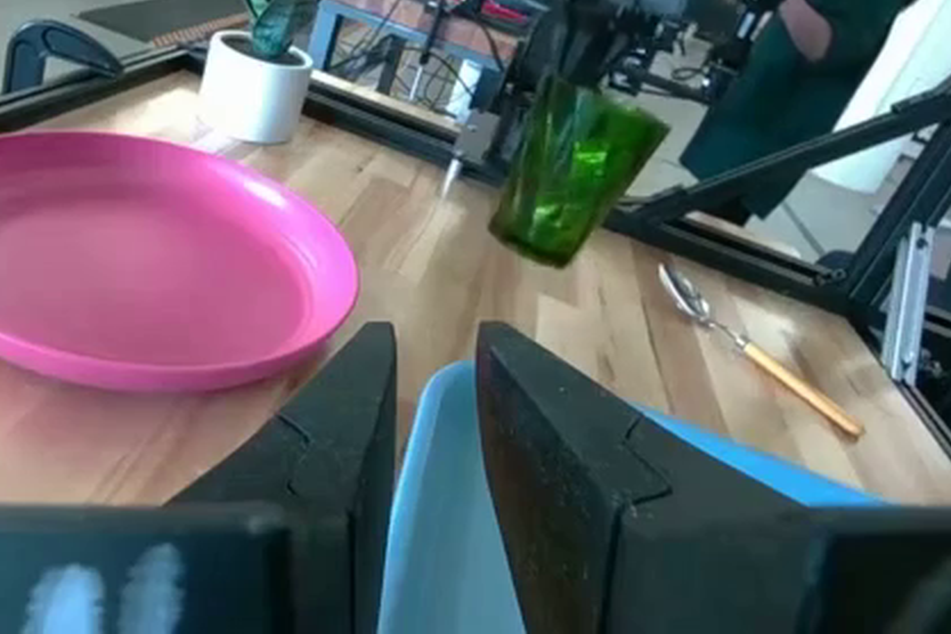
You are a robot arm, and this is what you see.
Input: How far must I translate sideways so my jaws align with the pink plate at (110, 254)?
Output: 16.8 cm to the left
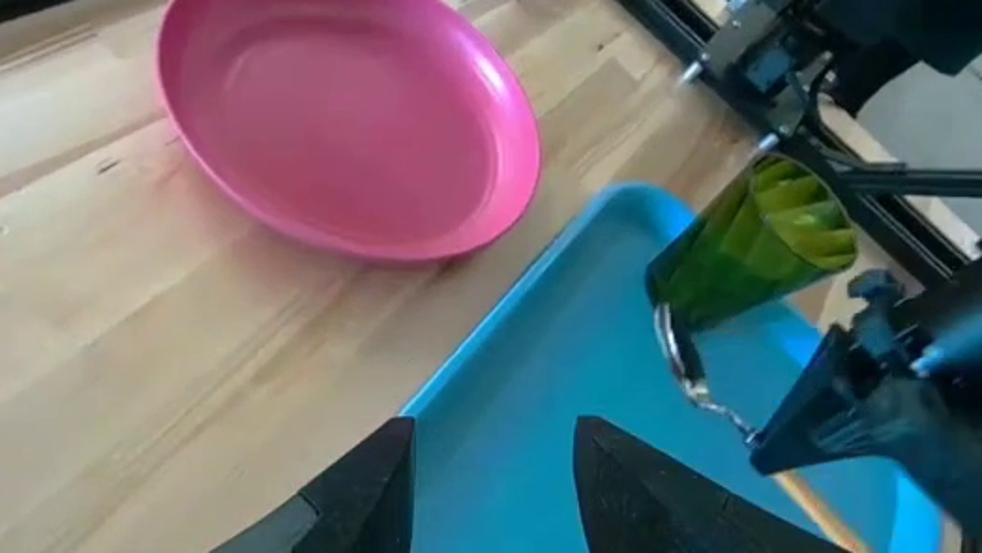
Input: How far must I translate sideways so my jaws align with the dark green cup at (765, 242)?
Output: 18.4 cm to the right
